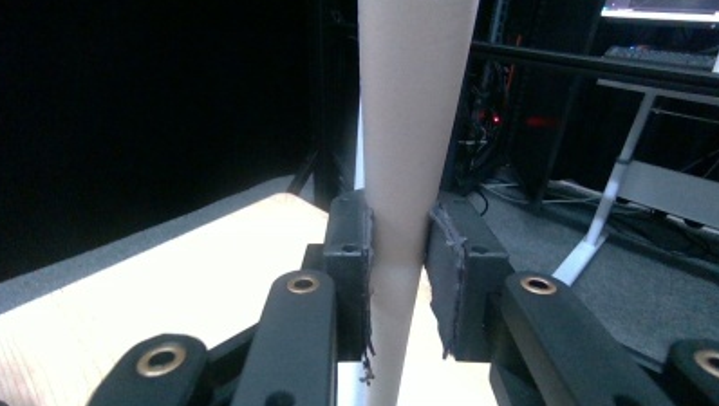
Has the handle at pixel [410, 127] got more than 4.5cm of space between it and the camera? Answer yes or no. Yes.
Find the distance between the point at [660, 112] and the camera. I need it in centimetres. 122.5cm.
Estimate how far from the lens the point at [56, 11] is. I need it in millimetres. 990mm.
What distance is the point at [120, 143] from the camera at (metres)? 1.214m.
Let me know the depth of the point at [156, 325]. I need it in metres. 0.429m.
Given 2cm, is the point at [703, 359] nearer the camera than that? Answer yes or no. No.
